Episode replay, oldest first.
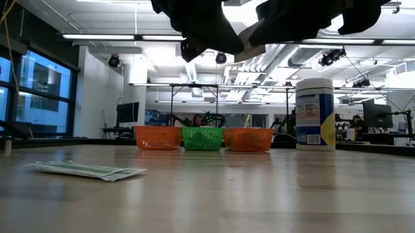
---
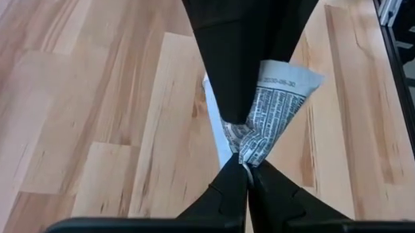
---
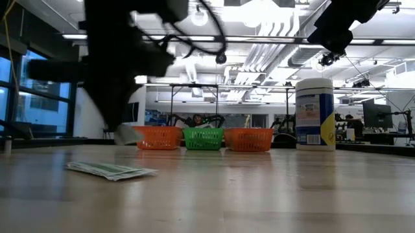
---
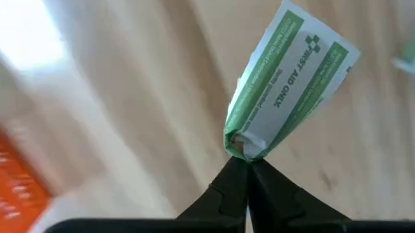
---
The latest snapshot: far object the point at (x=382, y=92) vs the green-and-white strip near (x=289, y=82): the point at (x=382, y=92)
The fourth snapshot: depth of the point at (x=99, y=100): 0.168m
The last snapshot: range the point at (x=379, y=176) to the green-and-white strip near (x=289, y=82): 0.084m
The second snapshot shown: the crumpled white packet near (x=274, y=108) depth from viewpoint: 0.090m
